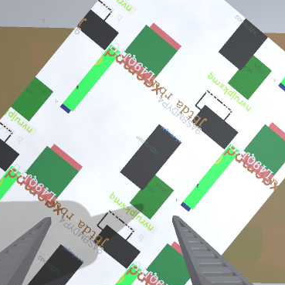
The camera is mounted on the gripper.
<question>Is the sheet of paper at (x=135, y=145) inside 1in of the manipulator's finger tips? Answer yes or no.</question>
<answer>no</answer>
